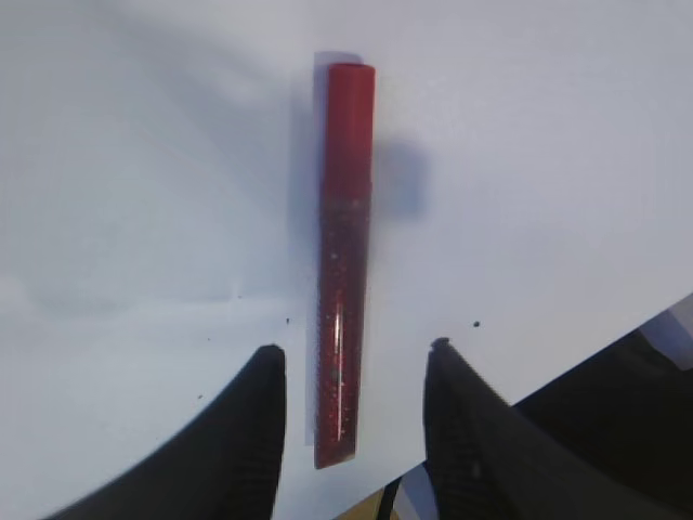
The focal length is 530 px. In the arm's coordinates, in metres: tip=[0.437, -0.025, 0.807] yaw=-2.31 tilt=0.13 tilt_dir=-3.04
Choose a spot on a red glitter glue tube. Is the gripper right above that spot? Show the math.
Red glitter glue tube: at (342, 260)
Spot straight below the gripper: (344, 305)
Error right in the image ≈ -0.001 m
Error up in the image ≈ 0.014 m
Image right, in the arm's axes = (cos(yaw), sin(yaw)) = (cos(-2.31), sin(-2.31)) = (-0.674, -0.739)
Image up, in the arm's axes = (-sin(yaw), cos(yaw)) = (0.739, -0.674)
Move = error right · image right + error up · image up = -0.001 · (-0.674, -0.739) + 0.014 · (0.739, -0.674) = (0.011, -0.009) m
Target = tip + move = (0.437, -0.025) + (0.011, -0.009) = (0.448, -0.034) m
Distance to move = √(0.011² + (-0.009)²) = 0.014 m
Lined up (within 0.02 m)? 0.014 < 0.02, so yes
